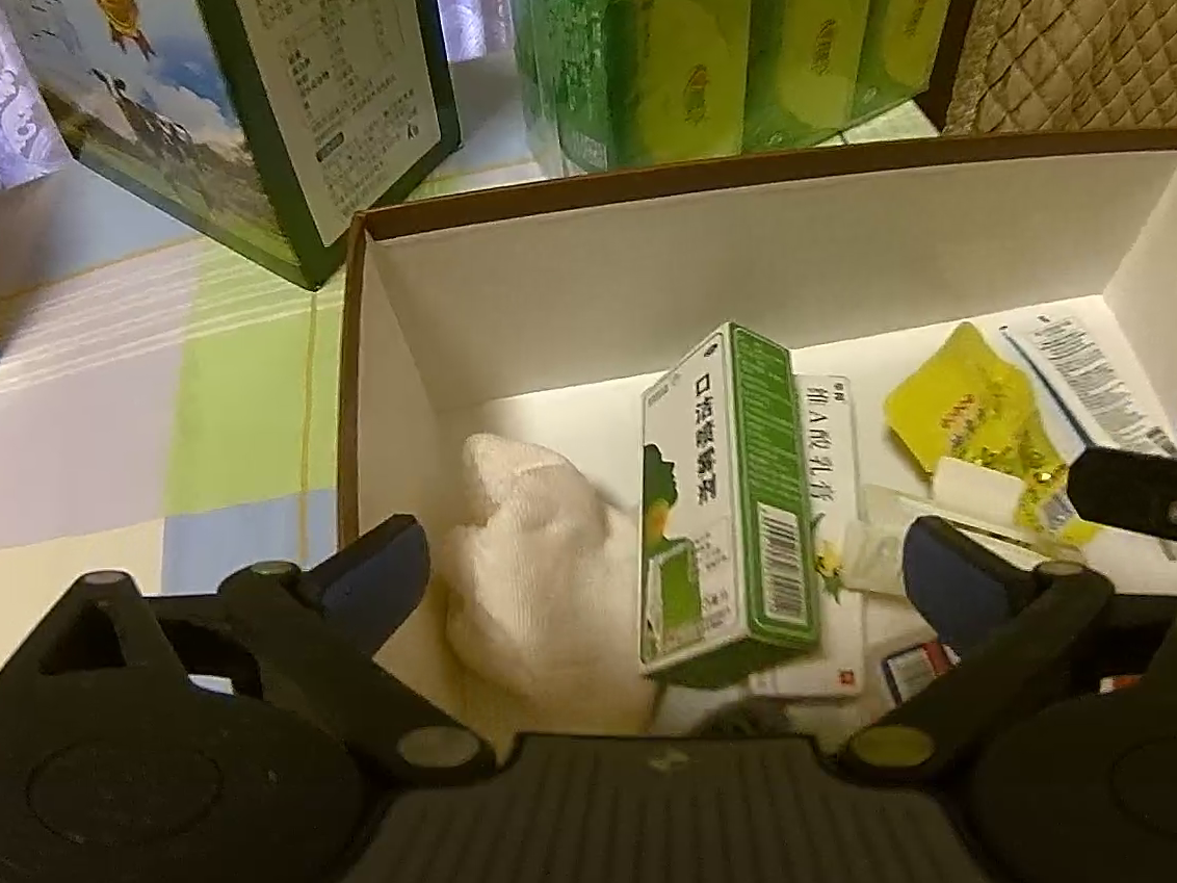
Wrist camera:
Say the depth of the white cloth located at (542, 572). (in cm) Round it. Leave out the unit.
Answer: 23
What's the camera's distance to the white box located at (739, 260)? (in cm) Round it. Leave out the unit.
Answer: 27
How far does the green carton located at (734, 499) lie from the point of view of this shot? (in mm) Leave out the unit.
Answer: 228
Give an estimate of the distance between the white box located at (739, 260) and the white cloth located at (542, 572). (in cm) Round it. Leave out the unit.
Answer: 13
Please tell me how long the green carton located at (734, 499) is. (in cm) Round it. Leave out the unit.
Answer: 12
